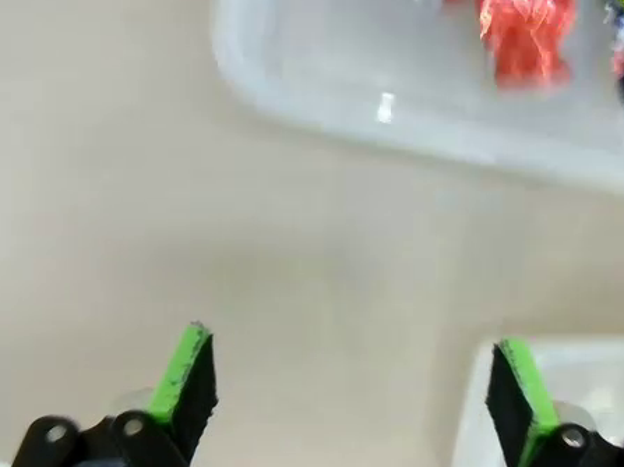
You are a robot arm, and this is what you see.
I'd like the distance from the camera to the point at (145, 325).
approximately 39.1 cm
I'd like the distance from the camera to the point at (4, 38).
approximately 36.0 cm
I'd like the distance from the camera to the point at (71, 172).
approximately 37.6 cm
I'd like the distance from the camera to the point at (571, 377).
approximately 44.5 cm
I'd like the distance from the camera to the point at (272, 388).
approximately 40.8 cm
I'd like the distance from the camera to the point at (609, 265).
approximately 44.2 cm
